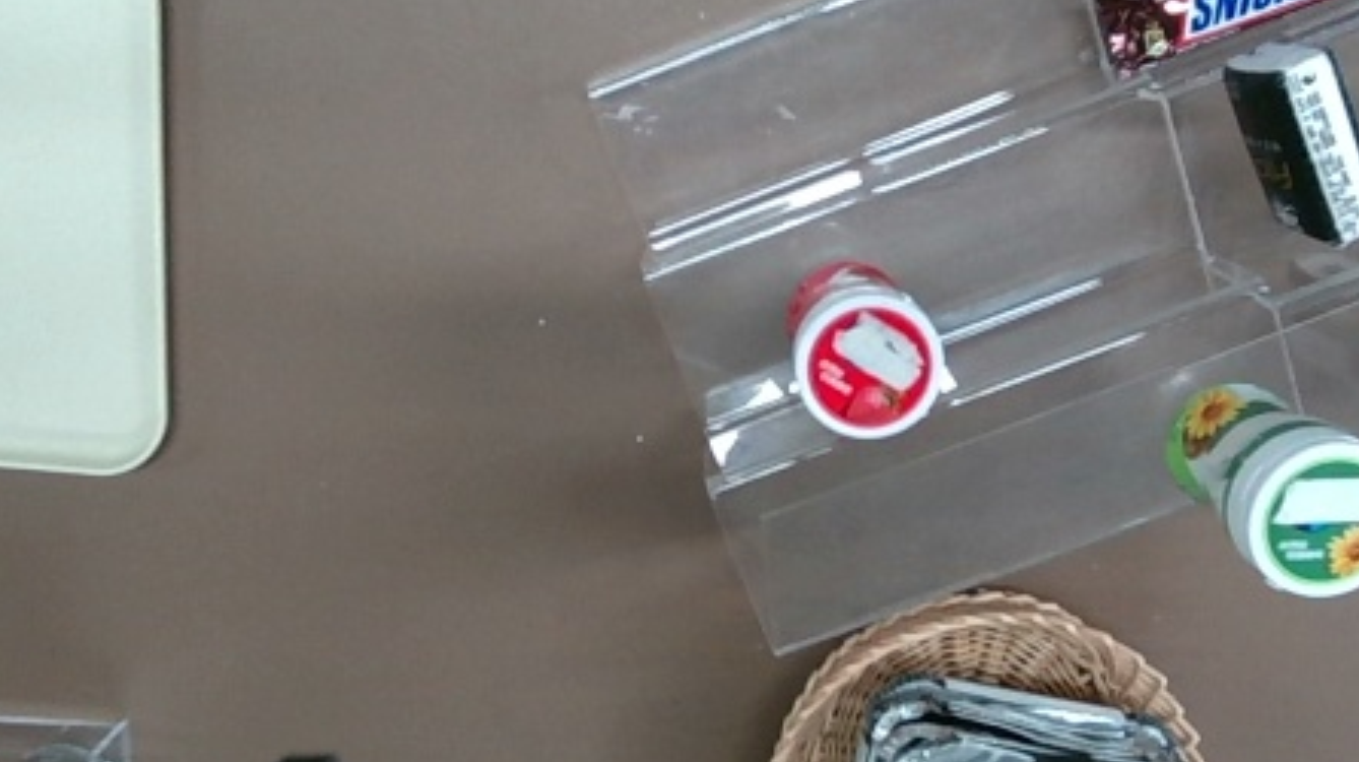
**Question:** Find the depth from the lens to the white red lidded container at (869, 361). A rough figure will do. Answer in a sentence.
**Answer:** That's 0.41 m.

